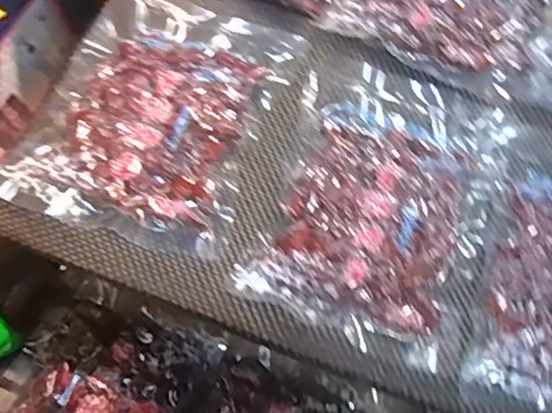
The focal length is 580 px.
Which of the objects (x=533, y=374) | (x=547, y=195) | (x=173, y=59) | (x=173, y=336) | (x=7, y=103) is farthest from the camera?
(x=7, y=103)

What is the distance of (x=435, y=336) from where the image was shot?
0.452 meters

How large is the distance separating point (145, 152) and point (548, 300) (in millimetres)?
354

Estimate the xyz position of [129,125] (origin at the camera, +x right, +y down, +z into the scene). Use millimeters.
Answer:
(-124, -70, 514)

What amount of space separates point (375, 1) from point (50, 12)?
369 mm

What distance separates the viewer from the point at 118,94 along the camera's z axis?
0.529m

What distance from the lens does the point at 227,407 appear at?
1.880 ft

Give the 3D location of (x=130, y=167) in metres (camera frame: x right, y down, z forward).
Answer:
(-0.121, -0.033, 0.503)

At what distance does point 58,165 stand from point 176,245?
0.393 ft

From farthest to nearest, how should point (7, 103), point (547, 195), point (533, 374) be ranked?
point (7, 103) > point (547, 195) > point (533, 374)

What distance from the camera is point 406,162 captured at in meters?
0.498

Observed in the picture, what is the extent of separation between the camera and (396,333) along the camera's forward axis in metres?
0.460

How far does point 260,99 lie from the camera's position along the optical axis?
21.25 inches

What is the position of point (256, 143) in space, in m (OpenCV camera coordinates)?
(-0.017, -0.058, 0.536)

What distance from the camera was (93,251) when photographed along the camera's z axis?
511mm

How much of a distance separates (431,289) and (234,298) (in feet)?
0.530

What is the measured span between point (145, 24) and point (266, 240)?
0.800 feet

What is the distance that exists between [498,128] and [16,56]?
1.669 feet

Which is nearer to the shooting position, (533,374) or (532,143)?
(533,374)

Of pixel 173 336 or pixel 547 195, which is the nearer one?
pixel 547 195

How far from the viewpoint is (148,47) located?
554 millimetres

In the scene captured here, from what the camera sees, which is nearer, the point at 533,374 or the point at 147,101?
the point at 533,374

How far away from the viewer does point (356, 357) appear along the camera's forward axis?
0.468 metres
